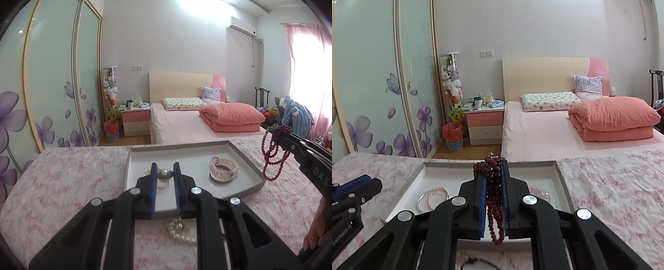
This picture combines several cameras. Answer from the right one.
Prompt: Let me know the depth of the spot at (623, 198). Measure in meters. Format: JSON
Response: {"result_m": 0.274}

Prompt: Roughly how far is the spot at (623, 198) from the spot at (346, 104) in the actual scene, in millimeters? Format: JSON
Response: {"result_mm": 1387}

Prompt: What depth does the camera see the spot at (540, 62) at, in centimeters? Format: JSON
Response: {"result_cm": 204.9}

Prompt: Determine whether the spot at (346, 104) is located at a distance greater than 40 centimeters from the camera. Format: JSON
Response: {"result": true}

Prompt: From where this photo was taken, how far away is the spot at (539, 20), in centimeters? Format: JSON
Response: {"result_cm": 188.9}

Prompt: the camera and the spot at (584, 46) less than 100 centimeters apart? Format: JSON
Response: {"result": false}

